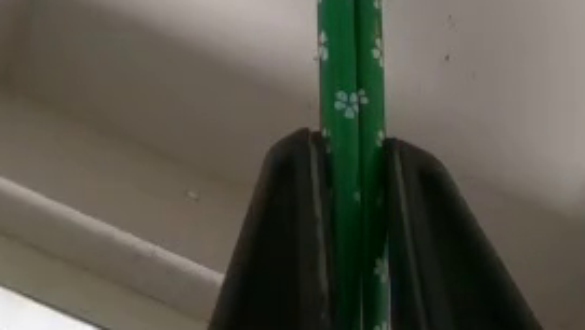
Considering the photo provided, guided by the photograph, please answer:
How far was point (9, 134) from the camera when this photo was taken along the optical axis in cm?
28.8

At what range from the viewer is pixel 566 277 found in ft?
1.208

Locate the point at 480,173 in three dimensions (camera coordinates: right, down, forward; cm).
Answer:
(9.7, 0.4, 36.6)

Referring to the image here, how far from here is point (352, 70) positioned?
149 mm

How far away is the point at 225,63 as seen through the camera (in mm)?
364

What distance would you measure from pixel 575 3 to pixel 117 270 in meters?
0.259

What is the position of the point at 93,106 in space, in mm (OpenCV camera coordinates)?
(-103, -30, 369)

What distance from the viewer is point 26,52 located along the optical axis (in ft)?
1.195

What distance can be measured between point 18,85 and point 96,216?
155 mm

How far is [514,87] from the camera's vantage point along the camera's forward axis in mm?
359

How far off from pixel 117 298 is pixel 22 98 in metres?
0.178

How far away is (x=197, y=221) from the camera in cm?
28.5

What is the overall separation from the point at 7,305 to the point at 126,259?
0.140 feet

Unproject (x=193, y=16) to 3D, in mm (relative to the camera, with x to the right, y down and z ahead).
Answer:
(-50, -76, 362)

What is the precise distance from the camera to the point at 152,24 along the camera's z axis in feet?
1.192

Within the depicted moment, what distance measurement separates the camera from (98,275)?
0.230 meters

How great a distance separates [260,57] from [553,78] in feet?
0.490
